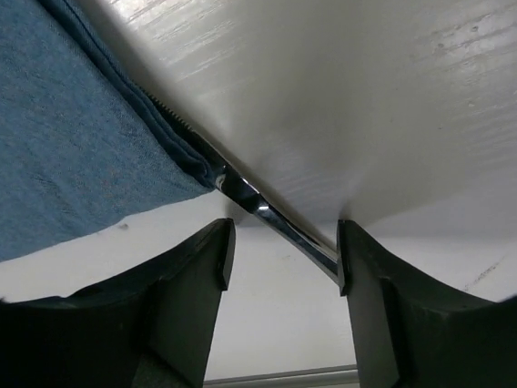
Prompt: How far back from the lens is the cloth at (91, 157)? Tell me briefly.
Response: The cloth at (91, 157) sits about 12.6 centimetres away.

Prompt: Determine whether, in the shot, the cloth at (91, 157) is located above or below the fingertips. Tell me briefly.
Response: In the shot, the cloth at (91, 157) is above the fingertips.

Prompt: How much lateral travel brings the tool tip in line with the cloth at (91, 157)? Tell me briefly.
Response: About 6.8 centimetres to the left, I think.

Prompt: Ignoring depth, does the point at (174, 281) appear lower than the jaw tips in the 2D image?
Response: Yes.

